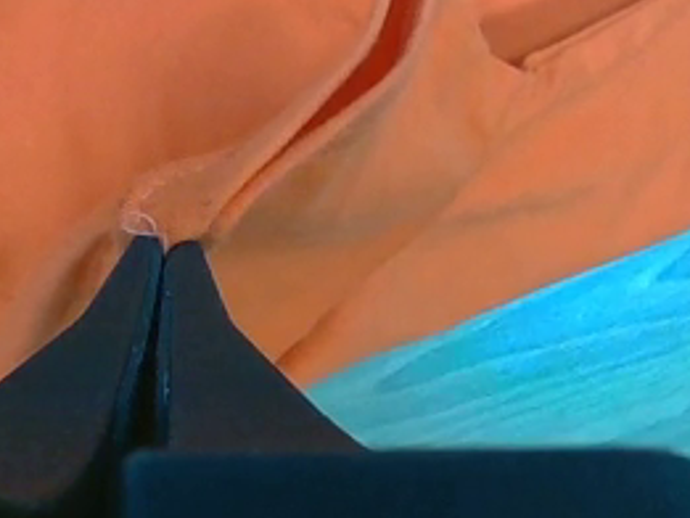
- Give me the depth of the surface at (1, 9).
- Roughly 0.293 meters from the viewpoint.
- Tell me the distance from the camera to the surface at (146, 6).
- Maybe 0.302 meters.
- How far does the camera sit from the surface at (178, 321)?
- It's 0.108 meters away.
